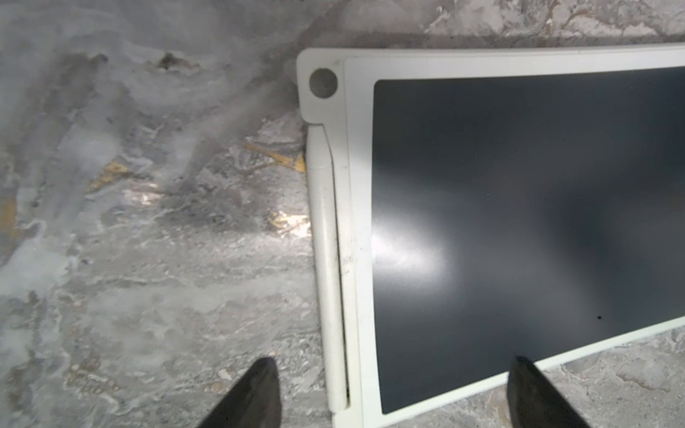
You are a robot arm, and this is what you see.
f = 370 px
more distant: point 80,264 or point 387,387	point 387,387
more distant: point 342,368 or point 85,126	point 342,368
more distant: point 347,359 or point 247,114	point 347,359
